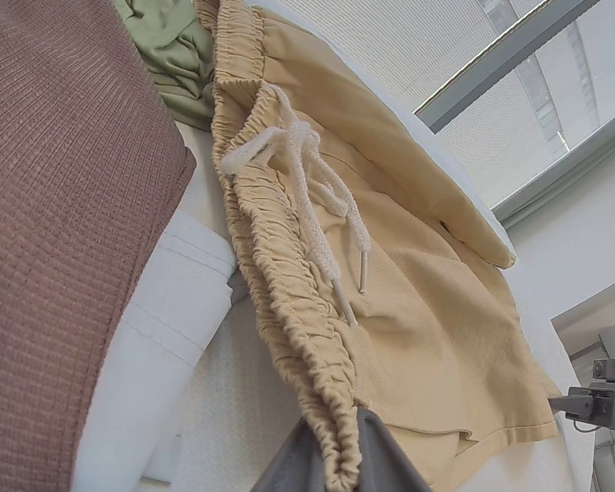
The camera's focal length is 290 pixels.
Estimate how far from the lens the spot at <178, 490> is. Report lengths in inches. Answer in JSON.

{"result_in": 2.5}

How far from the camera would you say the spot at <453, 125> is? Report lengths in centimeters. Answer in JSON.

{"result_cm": 136.2}

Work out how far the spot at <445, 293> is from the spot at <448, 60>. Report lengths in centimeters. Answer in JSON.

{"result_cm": 147.9}

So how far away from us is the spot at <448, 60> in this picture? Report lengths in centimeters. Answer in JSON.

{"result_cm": 116.6}

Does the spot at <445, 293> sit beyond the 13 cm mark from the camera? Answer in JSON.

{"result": true}

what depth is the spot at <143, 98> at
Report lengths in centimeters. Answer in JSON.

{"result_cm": 11.2}

